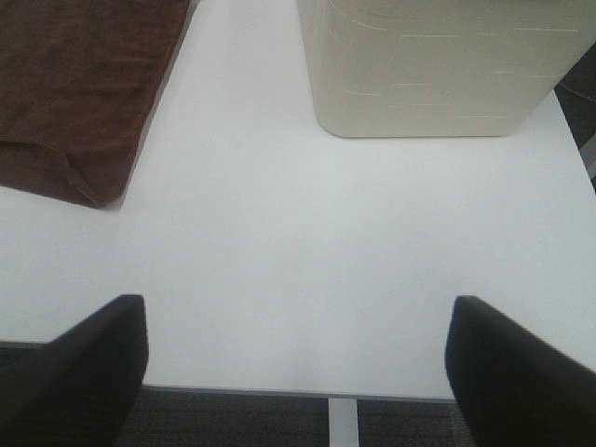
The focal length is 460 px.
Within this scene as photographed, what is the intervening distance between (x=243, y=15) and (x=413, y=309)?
40.8cm

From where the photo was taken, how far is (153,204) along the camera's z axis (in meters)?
0.40

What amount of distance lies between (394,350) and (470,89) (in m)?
0.23

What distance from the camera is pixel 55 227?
0.38m

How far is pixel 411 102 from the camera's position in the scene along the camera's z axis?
0.42m

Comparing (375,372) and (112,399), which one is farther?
(375,372)

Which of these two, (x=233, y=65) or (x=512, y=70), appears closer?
(x=512, y=70)

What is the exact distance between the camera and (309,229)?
0.40 m

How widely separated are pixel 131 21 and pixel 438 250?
0.41m

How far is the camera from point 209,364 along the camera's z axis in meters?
0.33

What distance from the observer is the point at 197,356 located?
1.093 feet

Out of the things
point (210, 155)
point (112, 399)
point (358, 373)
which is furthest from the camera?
point (210, 155)

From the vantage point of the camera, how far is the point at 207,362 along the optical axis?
331 mm

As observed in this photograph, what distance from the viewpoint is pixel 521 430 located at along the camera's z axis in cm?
8.8

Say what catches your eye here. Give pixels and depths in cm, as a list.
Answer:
- towel [79, 93]: 46.5 cm
- cream basket [428, 65]: 37.9 cm

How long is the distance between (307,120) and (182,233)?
0.18m

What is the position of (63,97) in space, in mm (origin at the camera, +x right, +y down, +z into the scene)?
(-229, -108, 460)

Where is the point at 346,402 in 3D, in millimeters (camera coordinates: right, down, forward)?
(35, 139, 333)
